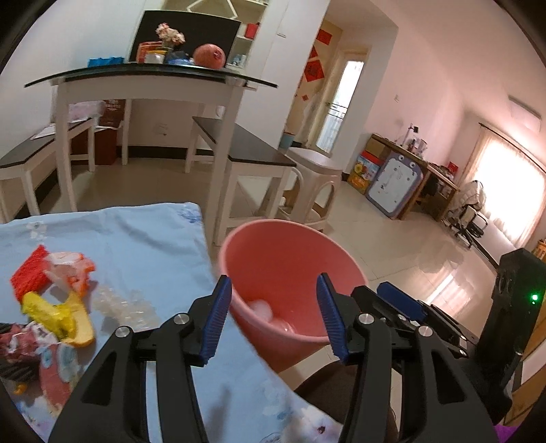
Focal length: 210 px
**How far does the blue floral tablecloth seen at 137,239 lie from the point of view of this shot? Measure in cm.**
The depth is 26 cm.

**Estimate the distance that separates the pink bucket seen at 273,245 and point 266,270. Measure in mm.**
Roughly 50 mm in a straight line.

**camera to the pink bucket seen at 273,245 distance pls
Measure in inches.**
Maybe 14 in.

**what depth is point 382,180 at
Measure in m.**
Approximately 2.17 m.

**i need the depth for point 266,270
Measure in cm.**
The camera is 38 cm from point 266,270.

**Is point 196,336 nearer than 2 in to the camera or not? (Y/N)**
N.

